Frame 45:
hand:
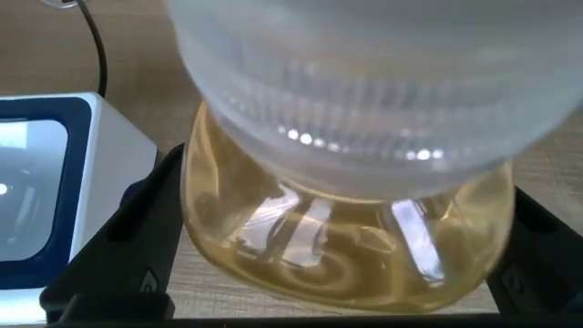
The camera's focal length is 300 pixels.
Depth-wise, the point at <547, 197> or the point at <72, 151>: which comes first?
The point at <547, 197> and the point at <72, 151> differ in depth, and the closer of them is the point at <72, 151>.
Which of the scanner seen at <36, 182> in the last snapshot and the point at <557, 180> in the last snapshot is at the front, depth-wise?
Of the scanner seen at <36, 182> in the last snapshot and the point at <557, 180> in the last snapshot, the shallower in depth is the scanner seen at <36, 182> in the last snapshot.
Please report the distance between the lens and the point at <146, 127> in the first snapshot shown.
From where the picture was taken, the point at <146, 127> in the first snapshot shown is about 20.6 centimetres away.
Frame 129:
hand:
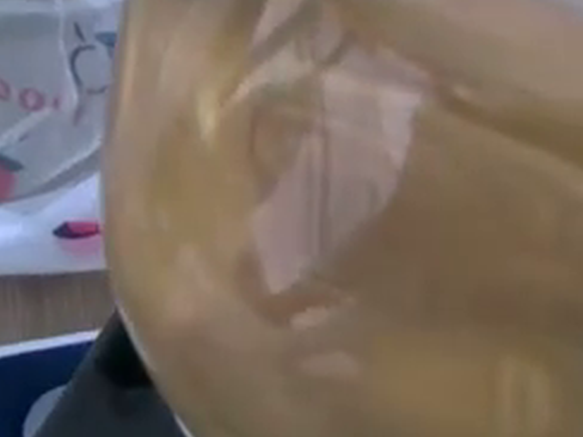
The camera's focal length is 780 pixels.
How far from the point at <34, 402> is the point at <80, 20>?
A straight line from the point at <80, 20> to the point at <34, 402> would be 21.1 centimetres long.
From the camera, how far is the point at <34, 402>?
The camera depth at the point at <34, 402> is 20.8 centimetres.
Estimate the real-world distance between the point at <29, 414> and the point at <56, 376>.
The estimated distance from the point at <56, 376> to the point at <29, 414> is 1.2 centimetres.
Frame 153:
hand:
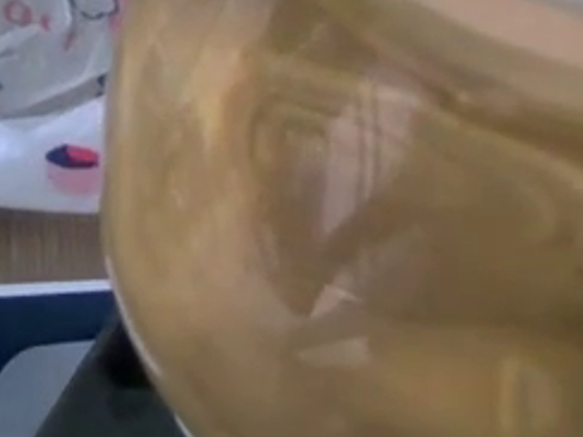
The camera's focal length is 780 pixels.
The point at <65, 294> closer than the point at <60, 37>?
Yep.
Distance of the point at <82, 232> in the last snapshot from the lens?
The z-distance from the camera to the point at <82, 232> in the last snapshot is 25.7 centimetres.
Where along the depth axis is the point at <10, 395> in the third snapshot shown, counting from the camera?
The distance between the camera and the point at <10, 395> in the third snapshot shown comes out to 16.0 centimetres.
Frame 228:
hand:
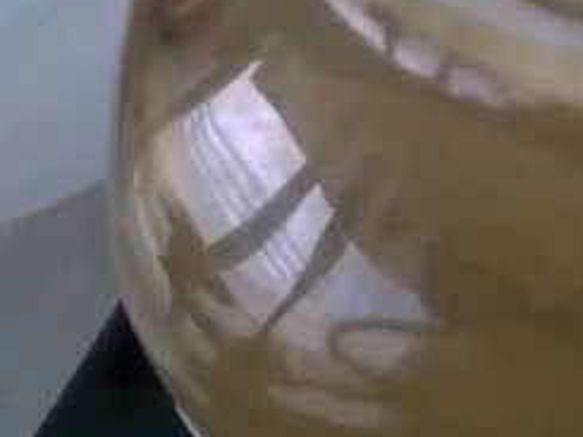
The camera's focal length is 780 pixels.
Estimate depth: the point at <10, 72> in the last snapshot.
The point at <10, 72> in the last snapshot sits 18.5 centimetres from the camera.
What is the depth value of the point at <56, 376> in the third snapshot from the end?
From the lens, the point at <56, 376> in the third snapshot from the end is about 21.3 centimetres away.
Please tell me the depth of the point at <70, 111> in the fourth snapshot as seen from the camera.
The distance from the camera to the point at <70, 111> in the fourth snapshot is 19.0 centimetres.
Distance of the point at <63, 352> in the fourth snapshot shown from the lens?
Along the camera's viewing axis, the point at <63, 352> in the fourth snapshot shown is 19.2 centimetres out.
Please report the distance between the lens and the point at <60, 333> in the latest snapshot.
Along the camera's viewing axis, the point at <60, 333> in the latest snapshot is 19.4 centimetres out.
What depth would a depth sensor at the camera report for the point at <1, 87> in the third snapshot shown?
Measured from the camera, the point at <1, 87> in the third snapshot shown is 26.0 centimetres away.
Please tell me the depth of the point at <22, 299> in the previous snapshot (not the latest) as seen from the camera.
The camera depth at the point at <22, 299> in the previous snapshot (not the latest) is 17.0 centimetres.
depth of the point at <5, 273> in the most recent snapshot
The picture puts the point at <5, 273> in the most recent snapshot at a depth of 19.7 centimetres.
